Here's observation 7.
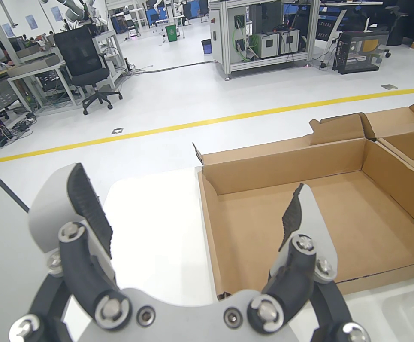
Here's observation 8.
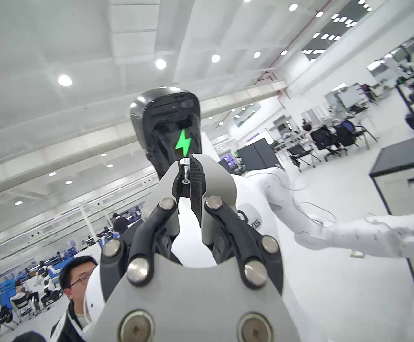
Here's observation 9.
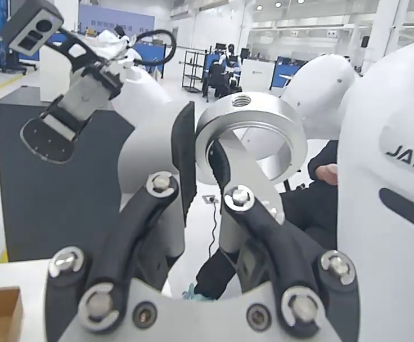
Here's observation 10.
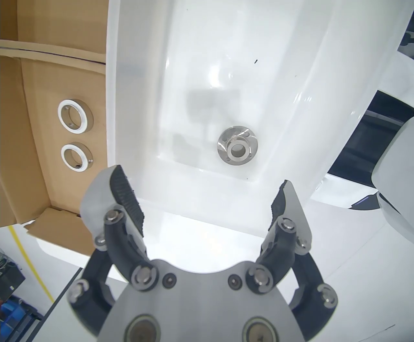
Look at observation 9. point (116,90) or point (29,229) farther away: Point (29,229).
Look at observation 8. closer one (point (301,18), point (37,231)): Point (301,18).
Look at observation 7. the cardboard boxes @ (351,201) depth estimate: 1.2ft.
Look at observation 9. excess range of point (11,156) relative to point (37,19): 2.5ft.
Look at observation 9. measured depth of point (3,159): 3.4ft.
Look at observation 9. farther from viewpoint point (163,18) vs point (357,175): Point (163,18).
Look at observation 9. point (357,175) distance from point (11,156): 4.0ft.
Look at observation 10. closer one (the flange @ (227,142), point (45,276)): The flange @ (227,142).
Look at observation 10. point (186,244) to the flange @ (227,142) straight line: 0.8ft.
